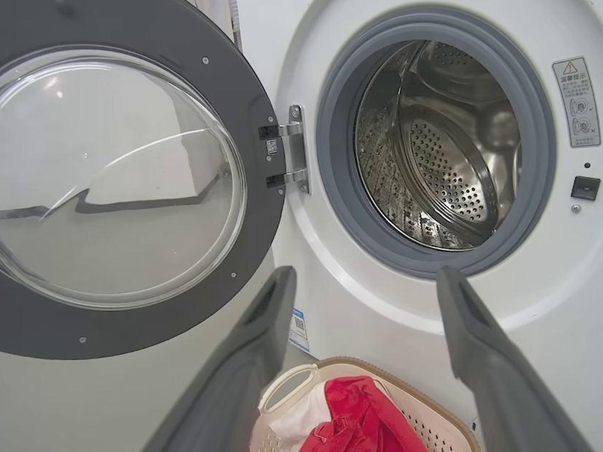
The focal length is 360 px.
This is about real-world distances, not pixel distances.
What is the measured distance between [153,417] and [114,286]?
35.1 centimetres

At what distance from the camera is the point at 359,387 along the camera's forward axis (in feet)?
1.66

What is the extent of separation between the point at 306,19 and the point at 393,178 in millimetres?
383

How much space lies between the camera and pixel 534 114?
0.31 meters

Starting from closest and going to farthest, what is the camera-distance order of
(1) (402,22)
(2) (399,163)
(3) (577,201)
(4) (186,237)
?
1. (3) (577,201)
2. (1) (402,22)
3. (4) (186,237)
4. (2) (399,163)

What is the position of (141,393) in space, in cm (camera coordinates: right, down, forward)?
(-31.1, 32.8, 74.7)

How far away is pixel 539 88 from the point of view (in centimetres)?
30.1

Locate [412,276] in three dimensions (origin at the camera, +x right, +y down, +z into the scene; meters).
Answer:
(0.160, 0.074, 0.500)

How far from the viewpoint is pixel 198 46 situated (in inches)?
16.97

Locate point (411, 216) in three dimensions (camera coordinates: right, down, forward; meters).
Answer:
(0.230, -0.019, 0.728)

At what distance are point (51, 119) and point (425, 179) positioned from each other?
62.9cm

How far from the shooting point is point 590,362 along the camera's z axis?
333 mm

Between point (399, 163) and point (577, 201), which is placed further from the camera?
point (399, 163)

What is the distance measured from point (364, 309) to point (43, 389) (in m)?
0.68

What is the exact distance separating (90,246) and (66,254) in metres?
0.02

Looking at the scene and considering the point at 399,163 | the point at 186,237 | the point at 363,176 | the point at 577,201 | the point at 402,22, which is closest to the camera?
the point at 577,201

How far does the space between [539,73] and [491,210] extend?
0.45 meters

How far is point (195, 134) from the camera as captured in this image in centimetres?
45.5

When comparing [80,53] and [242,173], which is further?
[242,173]

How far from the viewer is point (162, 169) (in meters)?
0.45

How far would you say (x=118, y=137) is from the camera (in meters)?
0.41

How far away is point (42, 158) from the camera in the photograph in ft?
1.26
